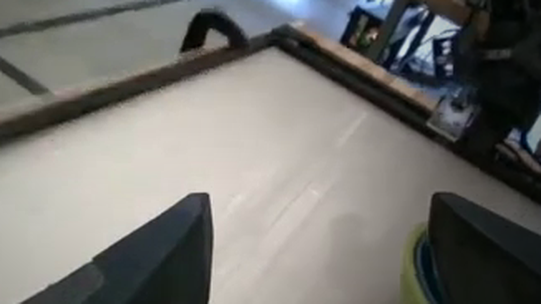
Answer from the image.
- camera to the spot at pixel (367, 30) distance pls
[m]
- 2.61 m
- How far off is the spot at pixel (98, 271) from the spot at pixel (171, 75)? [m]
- 0.59 m
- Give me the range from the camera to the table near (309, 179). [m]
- 0.59 m
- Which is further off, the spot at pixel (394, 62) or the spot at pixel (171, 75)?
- The spot at pixel (394, 62)
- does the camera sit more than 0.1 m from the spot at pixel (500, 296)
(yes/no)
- No
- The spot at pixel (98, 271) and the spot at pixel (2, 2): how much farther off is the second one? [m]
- 2.12 m
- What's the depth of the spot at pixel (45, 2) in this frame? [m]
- 2.34 m
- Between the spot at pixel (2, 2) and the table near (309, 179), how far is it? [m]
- 2.08 m
